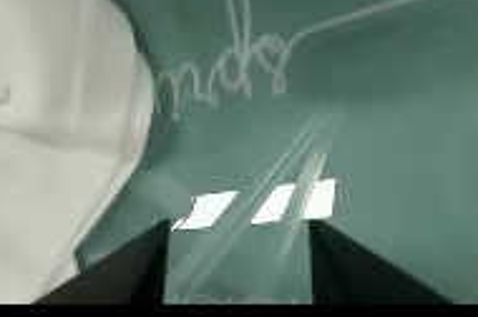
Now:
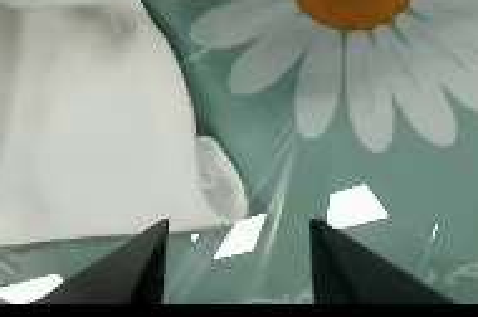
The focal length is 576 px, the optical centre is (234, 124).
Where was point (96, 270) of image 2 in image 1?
on the gripper
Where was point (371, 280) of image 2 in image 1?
on the gripper
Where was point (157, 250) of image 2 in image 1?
on the gripper
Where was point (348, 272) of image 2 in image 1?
on the gripper
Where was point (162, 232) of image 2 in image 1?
on the gripper
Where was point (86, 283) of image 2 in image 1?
on the gripper
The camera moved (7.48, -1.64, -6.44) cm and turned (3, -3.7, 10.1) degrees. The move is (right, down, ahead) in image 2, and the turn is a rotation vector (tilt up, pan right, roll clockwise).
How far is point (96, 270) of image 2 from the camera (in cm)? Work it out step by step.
In image 1: it moves with the camera, so can't triangulate
Estimated depth ≈ 14.9 cm
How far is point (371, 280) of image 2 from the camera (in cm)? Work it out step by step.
In image 1: it moves with the camera, so can't triangulate
Estimated depth ≈ 14.4 cm
